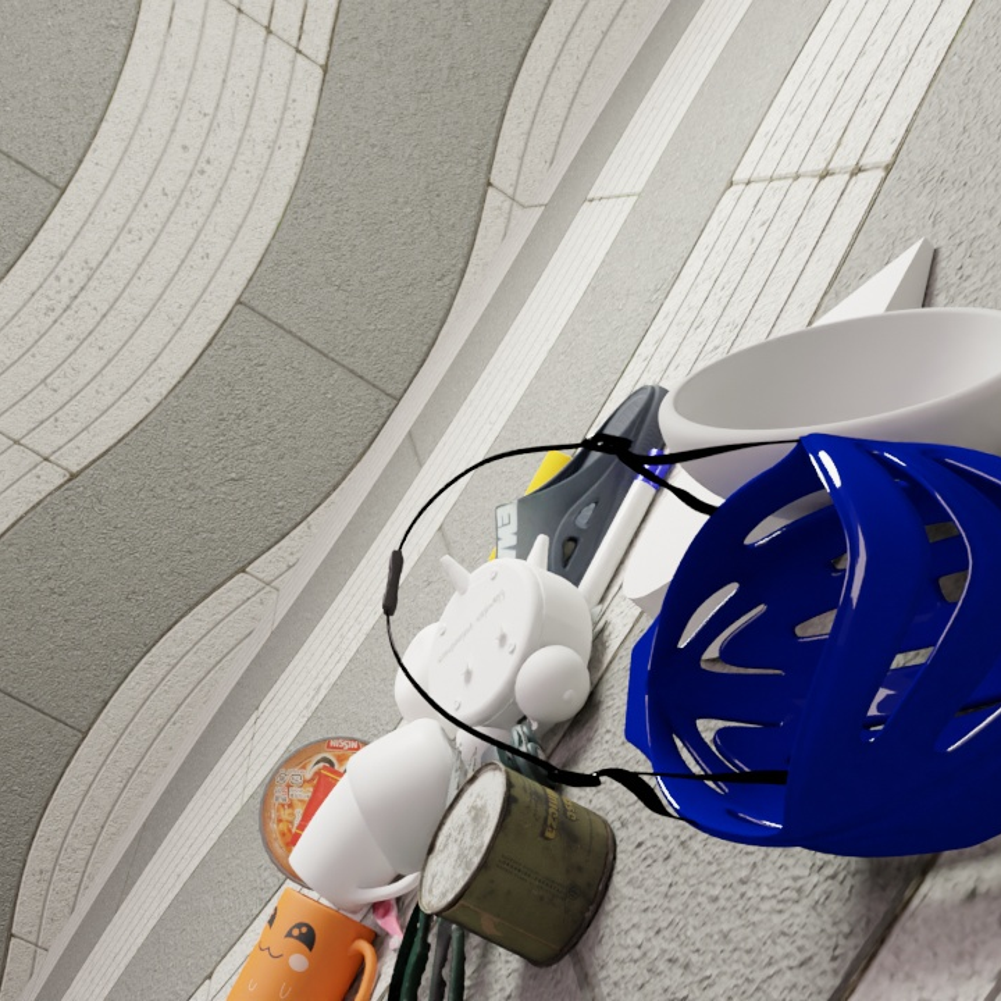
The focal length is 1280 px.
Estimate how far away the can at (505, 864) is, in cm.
71.0
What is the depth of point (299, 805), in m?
1.01
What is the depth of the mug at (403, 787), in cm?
89.1
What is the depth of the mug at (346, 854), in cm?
96.3
